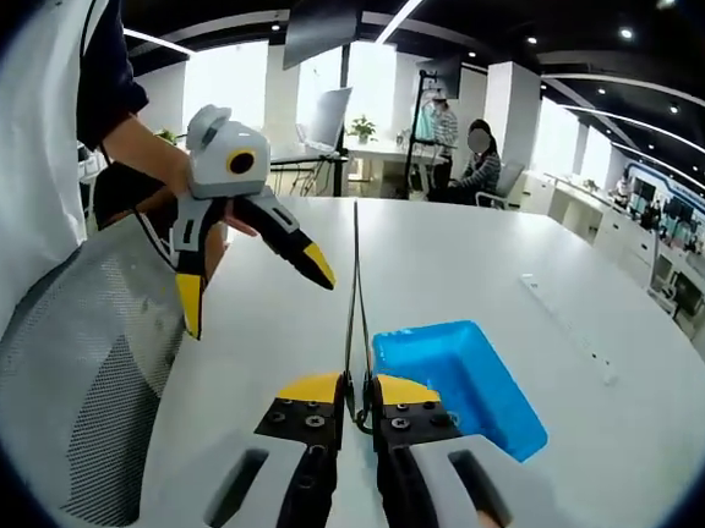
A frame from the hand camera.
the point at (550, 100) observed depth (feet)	9.8
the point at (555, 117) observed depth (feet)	10.3
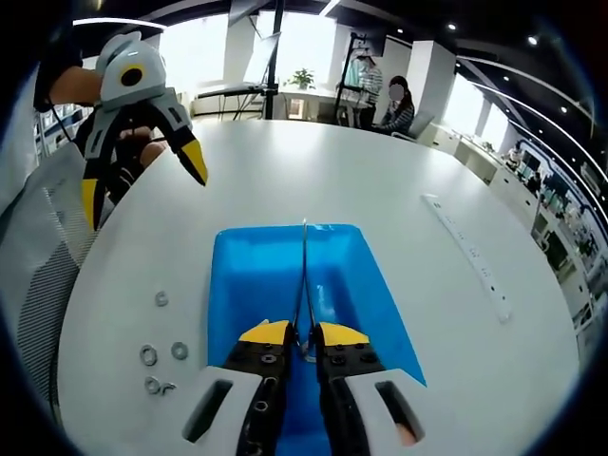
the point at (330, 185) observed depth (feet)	1.1
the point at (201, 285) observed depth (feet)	0.5
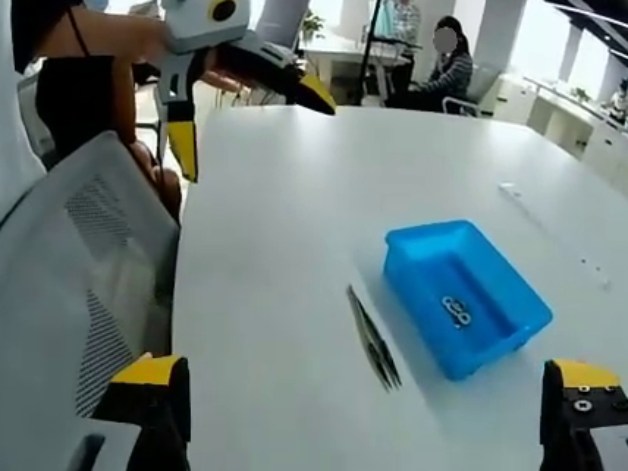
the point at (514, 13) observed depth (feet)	9.0
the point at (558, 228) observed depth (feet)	1.4
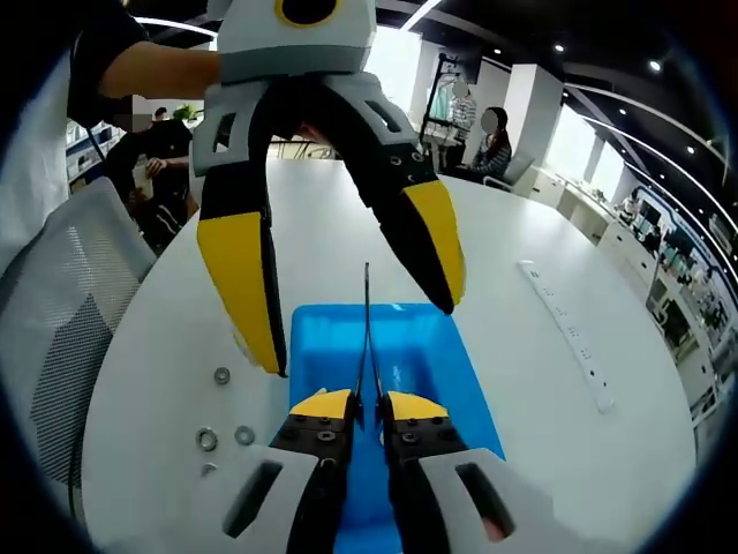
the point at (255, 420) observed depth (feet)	0.5
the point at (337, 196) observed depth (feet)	1.4
